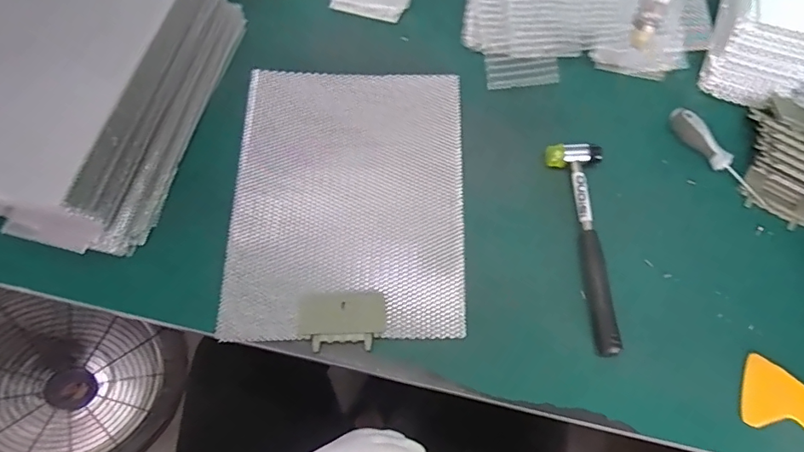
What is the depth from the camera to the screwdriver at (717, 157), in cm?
55.7
